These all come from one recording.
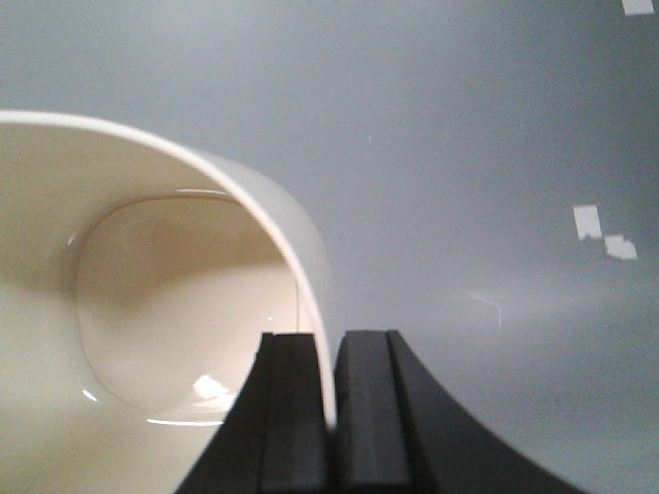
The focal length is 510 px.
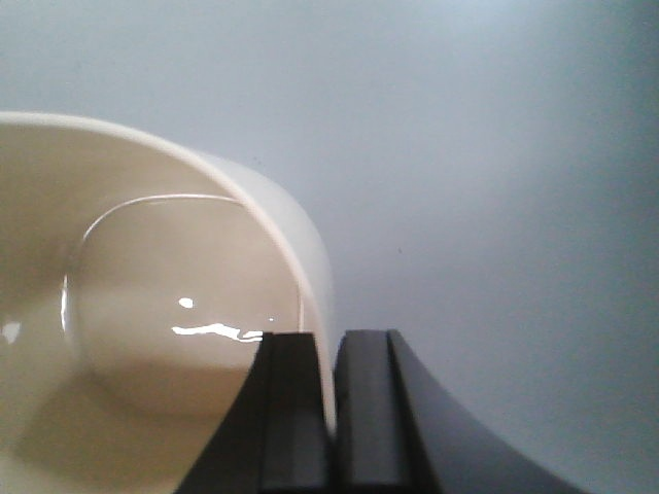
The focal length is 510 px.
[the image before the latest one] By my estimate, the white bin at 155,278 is eighteen centimetres from the camera.
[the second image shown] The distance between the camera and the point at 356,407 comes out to eight centimetres.
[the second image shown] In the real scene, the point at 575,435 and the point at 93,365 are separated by one hundred thirty-nine centimetres, point to point.
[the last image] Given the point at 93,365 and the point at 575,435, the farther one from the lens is the point at 575,435.
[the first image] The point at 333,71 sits one hundred twenty-two centimetres from the camera.
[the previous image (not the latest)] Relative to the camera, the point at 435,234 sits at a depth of one hundred twelve centimetres.
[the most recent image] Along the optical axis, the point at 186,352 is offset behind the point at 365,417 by ten centimetres.
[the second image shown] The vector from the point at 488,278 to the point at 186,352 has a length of one hundred thirty-seven centimetres.
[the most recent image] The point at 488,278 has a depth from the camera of one hundred forty-six centimetres.
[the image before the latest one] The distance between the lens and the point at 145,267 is eighteen centimetres.
